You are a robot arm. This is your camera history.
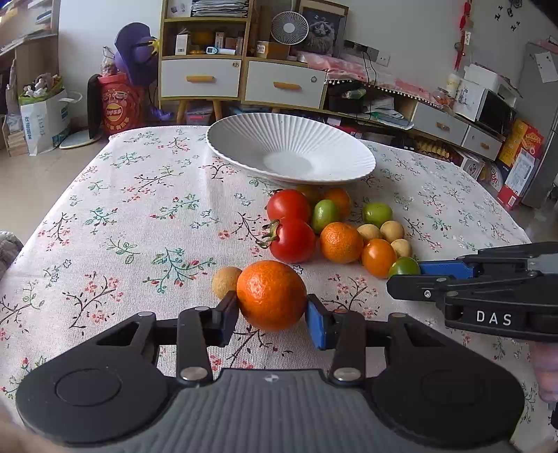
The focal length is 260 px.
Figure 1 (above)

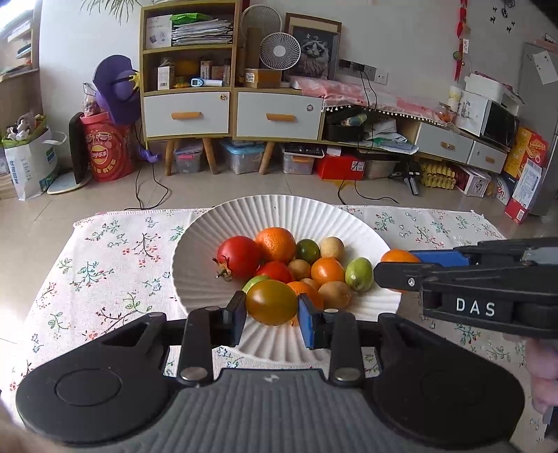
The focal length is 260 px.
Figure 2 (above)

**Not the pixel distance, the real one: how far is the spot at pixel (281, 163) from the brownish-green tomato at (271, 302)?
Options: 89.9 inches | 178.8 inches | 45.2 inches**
45.2 inches

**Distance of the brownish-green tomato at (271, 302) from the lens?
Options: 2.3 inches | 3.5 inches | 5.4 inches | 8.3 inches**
5.4 inches

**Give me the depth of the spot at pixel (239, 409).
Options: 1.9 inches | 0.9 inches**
1.9 inches

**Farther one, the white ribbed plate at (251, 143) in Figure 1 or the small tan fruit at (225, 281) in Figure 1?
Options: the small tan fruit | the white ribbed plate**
the white ribbed plate

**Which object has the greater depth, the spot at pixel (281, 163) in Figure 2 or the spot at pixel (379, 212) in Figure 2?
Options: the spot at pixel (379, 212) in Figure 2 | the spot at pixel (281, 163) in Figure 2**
the spot at pixel (281, 163) in Figure 2

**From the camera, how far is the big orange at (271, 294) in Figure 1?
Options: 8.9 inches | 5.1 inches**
5.1 inches

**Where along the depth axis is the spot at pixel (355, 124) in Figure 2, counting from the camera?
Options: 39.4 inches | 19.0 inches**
39.4 inches

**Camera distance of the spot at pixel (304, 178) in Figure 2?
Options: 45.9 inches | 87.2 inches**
45.9 inches

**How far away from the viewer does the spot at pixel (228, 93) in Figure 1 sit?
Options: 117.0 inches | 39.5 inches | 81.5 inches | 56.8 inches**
39.5 inches

